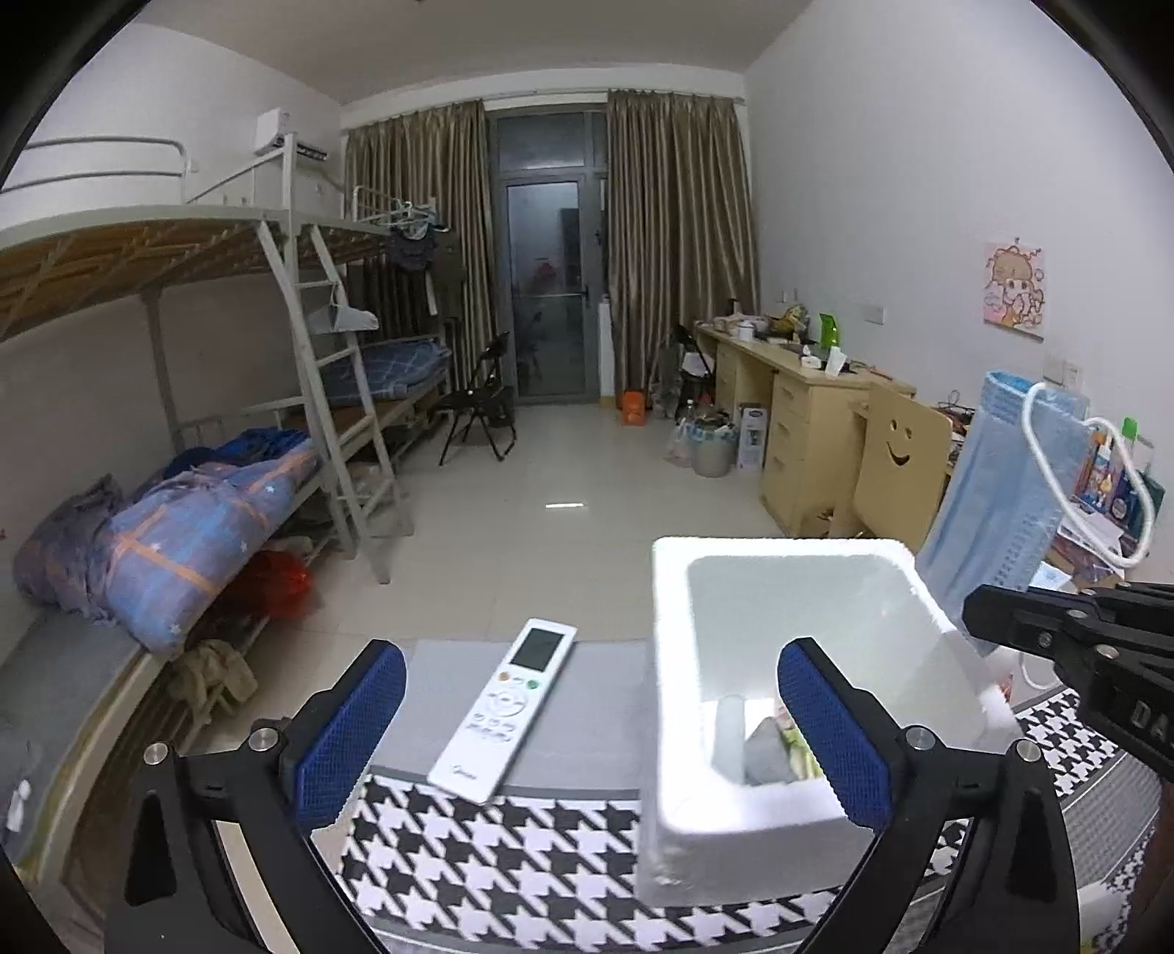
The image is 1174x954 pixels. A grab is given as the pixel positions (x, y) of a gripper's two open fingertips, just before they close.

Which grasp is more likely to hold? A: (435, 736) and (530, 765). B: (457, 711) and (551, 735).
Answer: B

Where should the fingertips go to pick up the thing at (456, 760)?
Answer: [[475, 695], [552, 719]]

